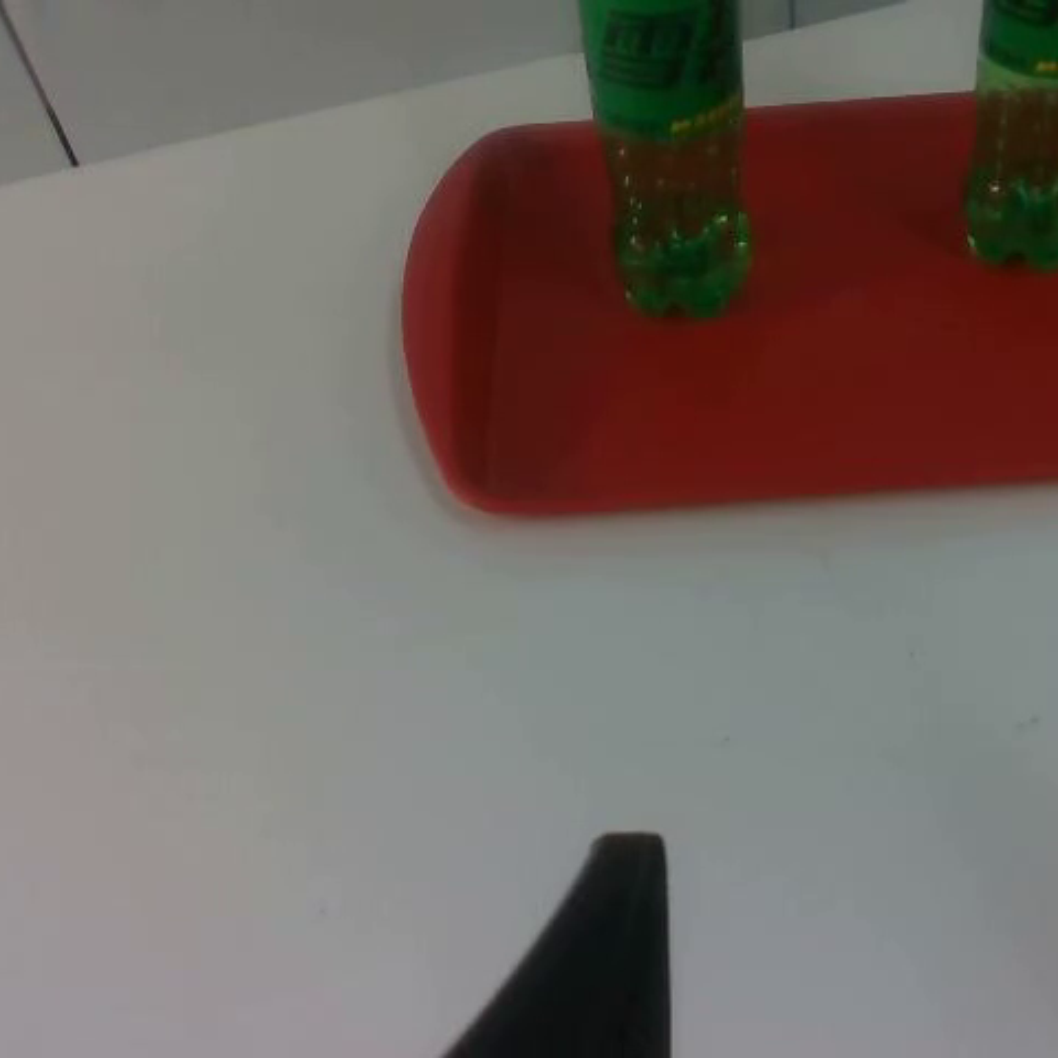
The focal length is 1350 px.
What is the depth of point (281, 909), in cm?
42.4
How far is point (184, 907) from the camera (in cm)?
42.7
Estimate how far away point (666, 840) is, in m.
0.434
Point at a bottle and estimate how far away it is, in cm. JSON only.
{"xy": [662, 56], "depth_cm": 49.1}
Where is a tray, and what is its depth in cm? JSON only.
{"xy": [878, 362], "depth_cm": 56.5}
